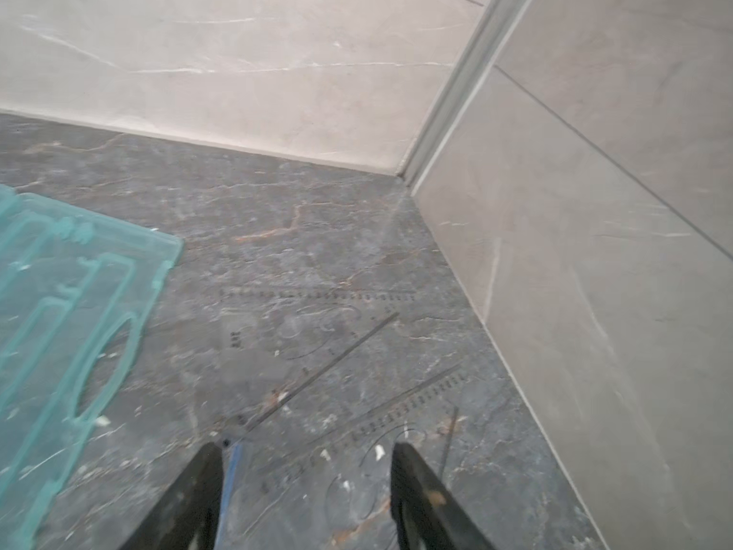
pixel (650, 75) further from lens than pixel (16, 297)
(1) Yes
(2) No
1
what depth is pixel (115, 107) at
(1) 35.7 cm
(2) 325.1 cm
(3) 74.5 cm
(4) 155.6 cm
1
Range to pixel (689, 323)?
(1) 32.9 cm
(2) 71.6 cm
1
